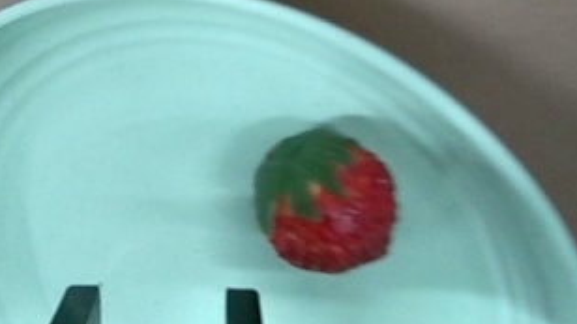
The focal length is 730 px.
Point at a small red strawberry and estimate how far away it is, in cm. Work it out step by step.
Pixel: (323, 188)
Endpoints: (325, 128), (325, 270)
Size in the image = 270 - 128 = 142 px
Real size ~ 3.2 cm
Distance from the camera = focal length * real size / size in the image = 730 * 3.2 / 142 = 16.5 cm
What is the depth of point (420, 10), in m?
0.163
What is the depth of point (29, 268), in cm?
23.0
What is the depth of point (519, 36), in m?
0.158
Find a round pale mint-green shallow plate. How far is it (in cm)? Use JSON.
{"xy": [81, 141], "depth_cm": 20.4}
